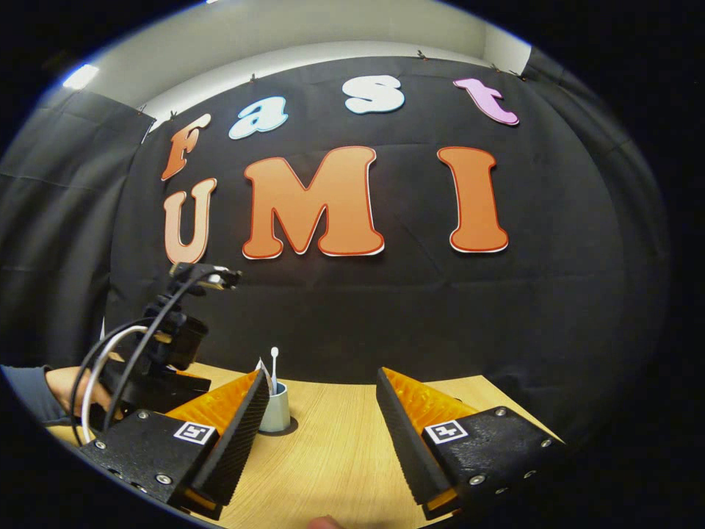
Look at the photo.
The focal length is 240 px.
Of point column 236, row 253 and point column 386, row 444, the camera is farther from point column 236, row 253.
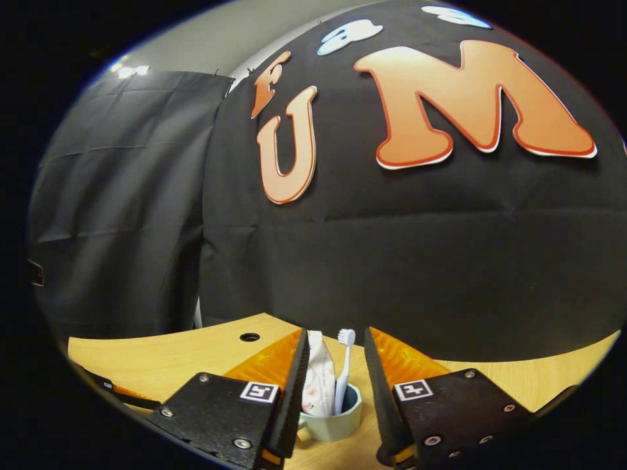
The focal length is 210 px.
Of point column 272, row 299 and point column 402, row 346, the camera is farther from point column 272, row 299.
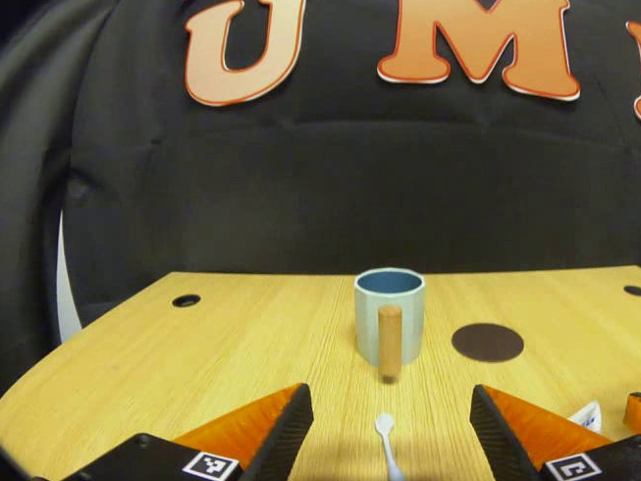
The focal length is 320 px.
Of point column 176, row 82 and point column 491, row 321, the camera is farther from point column 176, row 82.
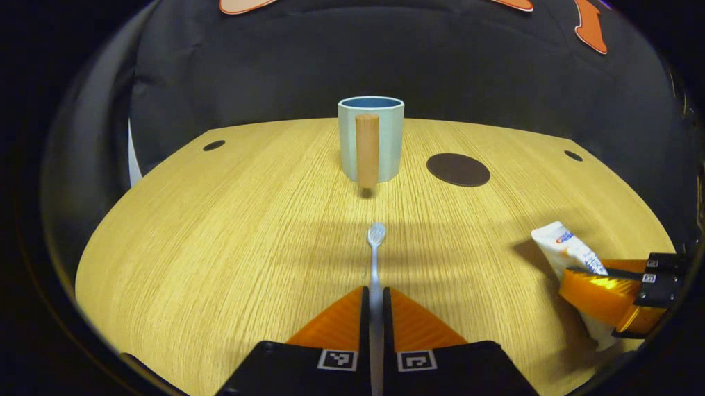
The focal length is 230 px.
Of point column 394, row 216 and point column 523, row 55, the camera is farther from point column 523, row 55.
